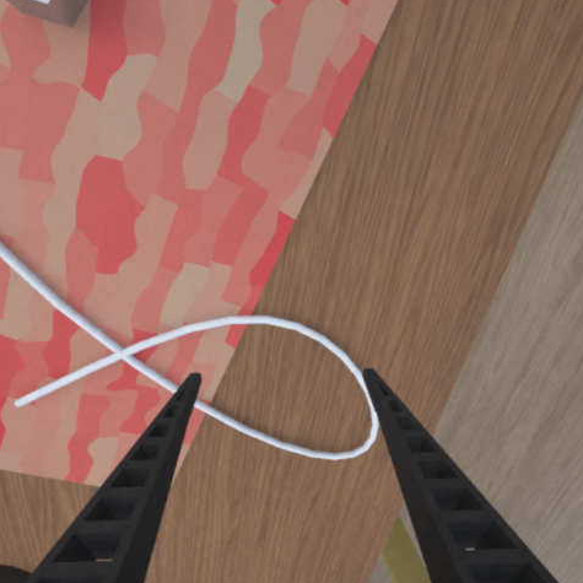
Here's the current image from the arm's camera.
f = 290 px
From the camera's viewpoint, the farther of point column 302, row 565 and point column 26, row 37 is point column 302, row 565.
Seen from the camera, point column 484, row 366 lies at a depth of 134.0 centimeters.
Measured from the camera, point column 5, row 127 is 15.7 centimeters away.
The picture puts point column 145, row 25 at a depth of 15.6 centimeters.
